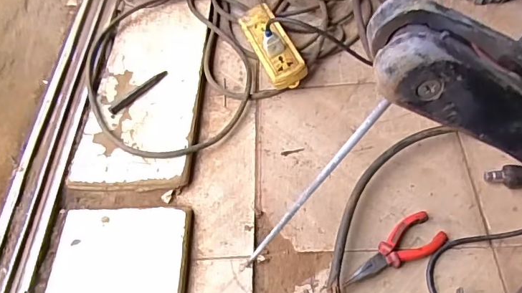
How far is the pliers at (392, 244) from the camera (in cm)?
51.7
